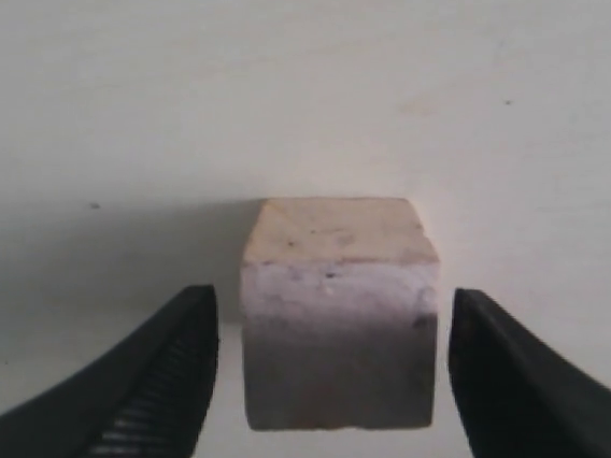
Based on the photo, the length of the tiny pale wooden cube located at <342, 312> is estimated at 5.5 cm.
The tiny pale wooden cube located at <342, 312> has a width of 3.8 cm.
